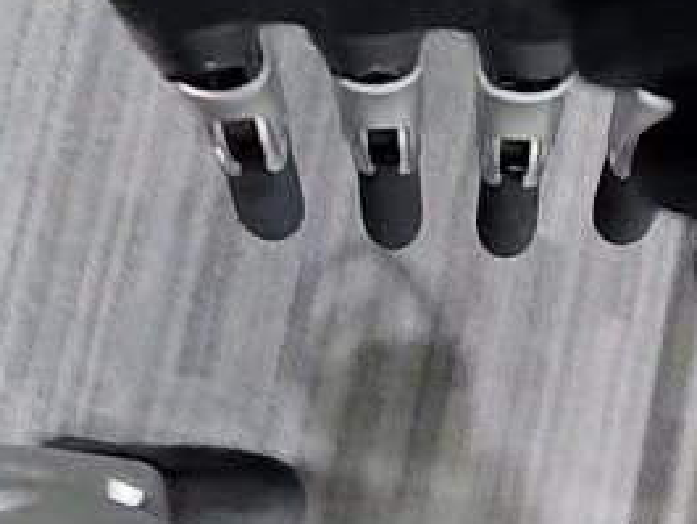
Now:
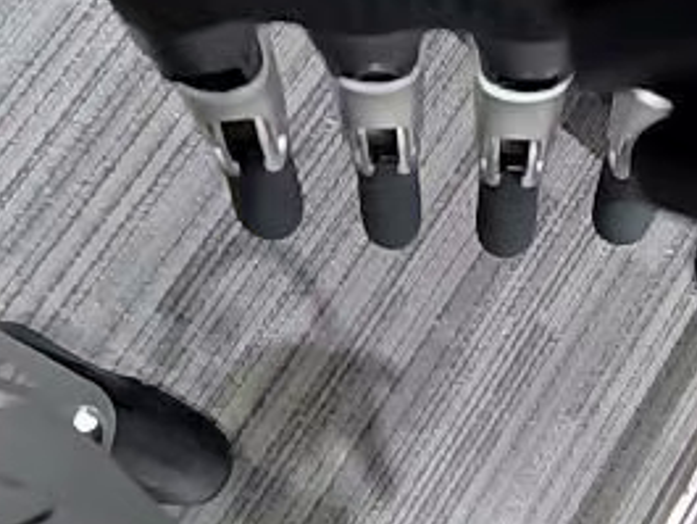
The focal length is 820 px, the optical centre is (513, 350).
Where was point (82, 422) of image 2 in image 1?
[123, 495]
